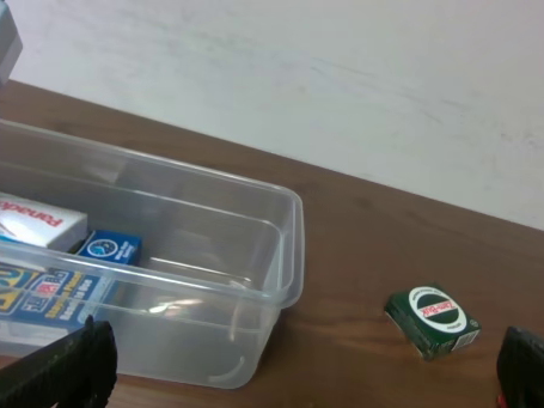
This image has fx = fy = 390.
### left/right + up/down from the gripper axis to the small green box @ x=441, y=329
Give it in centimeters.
Right: 11.6 cm / down: 15.9 cm

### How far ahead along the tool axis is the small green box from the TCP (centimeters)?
19.1 cm

